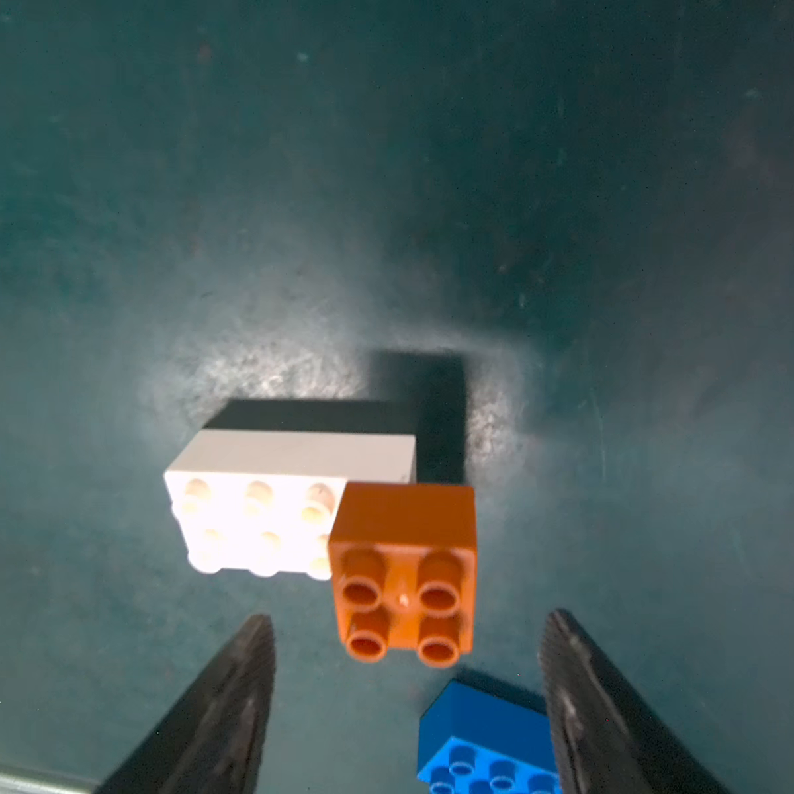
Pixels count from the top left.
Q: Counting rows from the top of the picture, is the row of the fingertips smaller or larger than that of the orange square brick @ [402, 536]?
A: Larger.
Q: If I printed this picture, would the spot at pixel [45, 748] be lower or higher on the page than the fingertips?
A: Lower.
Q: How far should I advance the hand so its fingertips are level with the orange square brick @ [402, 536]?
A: Approximately 9 mm.
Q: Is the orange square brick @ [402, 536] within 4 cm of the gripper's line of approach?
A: Yes.
